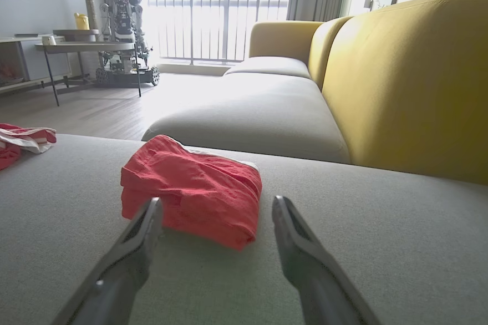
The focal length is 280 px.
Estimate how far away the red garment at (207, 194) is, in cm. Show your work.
Real span ≈ 15.0 cm
Endpoints: (121, 170), (258, 209)
Apparent span = sqrt((258 - 121)^2 + (209 - 170)^2) = 142 px
Depth = focal length * real span / apparent span = 280 * 15.0 / 142 = 29.6 cm
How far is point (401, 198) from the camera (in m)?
0.367
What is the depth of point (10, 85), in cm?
216.8
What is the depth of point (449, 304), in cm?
22.6
